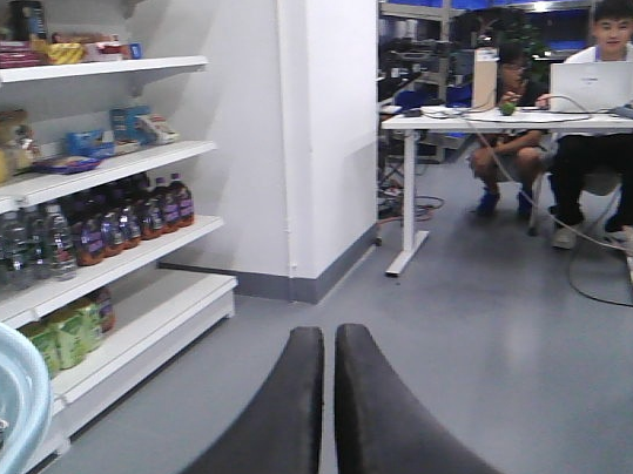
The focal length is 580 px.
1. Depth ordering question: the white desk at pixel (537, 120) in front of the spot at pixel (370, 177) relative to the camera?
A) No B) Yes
B)
